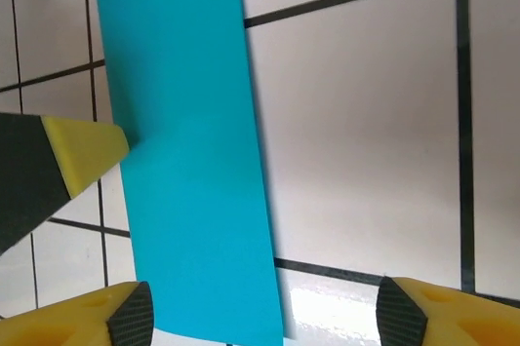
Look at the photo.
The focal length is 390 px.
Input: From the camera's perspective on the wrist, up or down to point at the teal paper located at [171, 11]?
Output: I'd say up.
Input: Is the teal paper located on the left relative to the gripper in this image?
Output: Yep.
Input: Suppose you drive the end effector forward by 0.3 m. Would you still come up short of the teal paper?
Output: Nope.
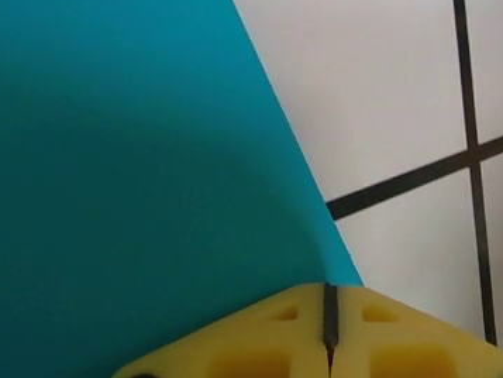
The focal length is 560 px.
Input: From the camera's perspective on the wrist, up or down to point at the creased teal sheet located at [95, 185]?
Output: I'd say up.
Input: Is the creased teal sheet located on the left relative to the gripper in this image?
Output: Yep.
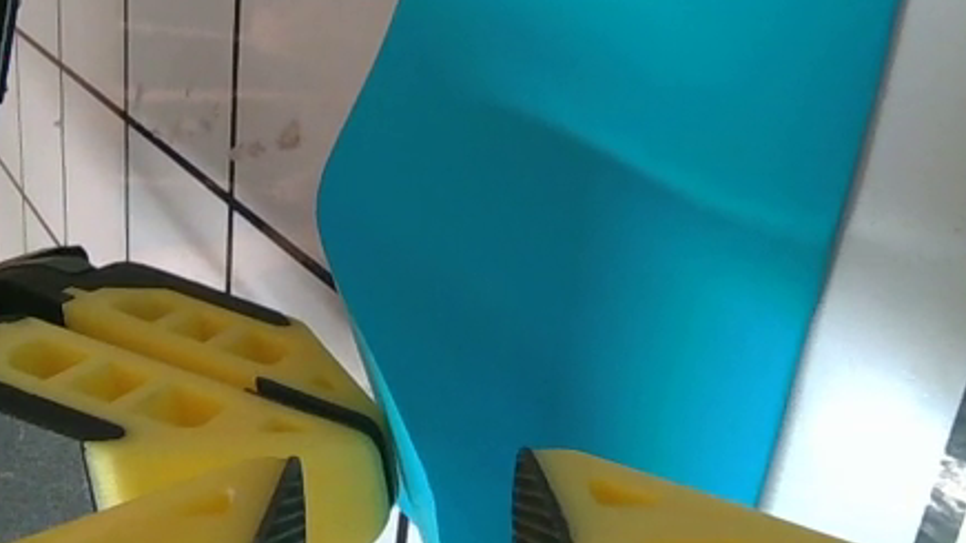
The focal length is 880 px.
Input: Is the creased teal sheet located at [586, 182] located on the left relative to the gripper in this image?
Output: Nope.
